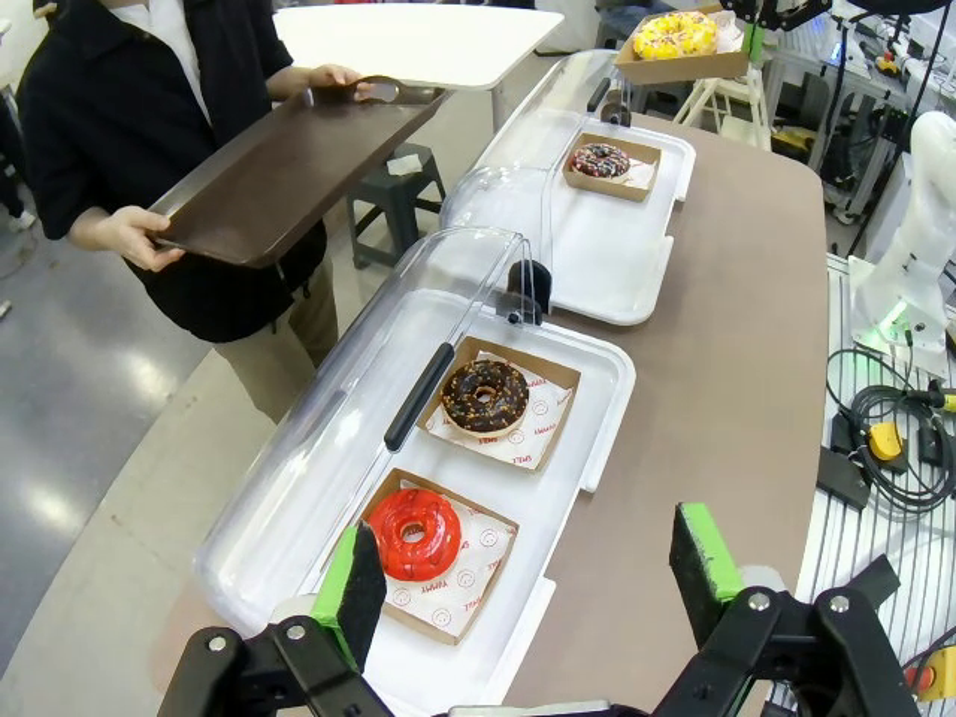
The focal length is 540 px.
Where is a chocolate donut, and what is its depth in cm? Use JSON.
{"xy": [486, 395], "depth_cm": 60.3}
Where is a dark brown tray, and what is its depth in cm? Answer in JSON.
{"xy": [224, 200], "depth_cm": 52.1}
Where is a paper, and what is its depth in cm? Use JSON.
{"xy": [523, 447], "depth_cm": 56.9}
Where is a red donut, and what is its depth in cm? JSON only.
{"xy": [413, 511], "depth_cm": 51.4}
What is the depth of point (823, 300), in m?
0.731
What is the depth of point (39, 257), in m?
2.224
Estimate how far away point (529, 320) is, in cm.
66.6
